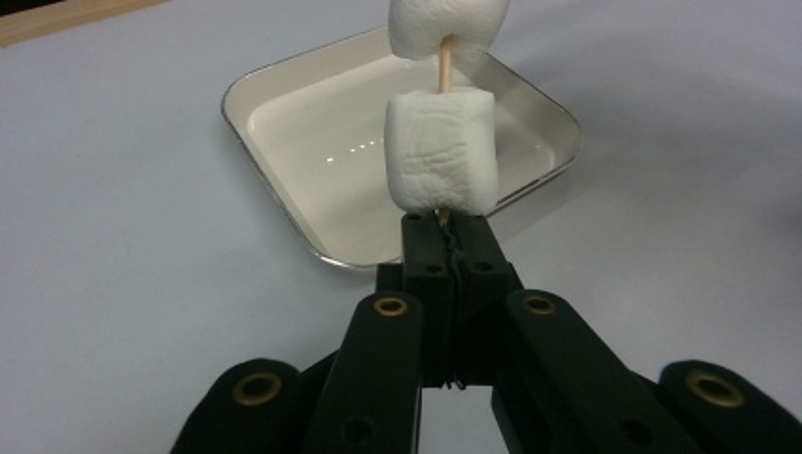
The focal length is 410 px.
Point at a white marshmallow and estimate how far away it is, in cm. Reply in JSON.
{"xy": [437, 127], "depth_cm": 9.5}
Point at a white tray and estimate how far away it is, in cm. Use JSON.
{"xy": [305, 106], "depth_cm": 24.2}
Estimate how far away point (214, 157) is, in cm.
22.1
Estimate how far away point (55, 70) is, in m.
0.266
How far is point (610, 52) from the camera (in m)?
0.280
